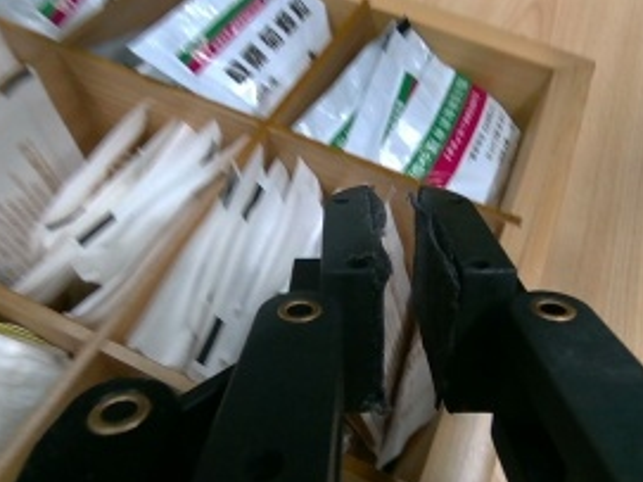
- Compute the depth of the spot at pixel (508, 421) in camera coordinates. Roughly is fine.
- I'd say 75 millimeters.
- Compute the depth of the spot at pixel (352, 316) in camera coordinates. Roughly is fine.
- I'd say 79 millimeters.
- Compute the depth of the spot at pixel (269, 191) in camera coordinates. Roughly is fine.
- I'd say 128 millimeters.
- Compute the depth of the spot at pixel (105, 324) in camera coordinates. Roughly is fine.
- I'd say 105 millimeters.
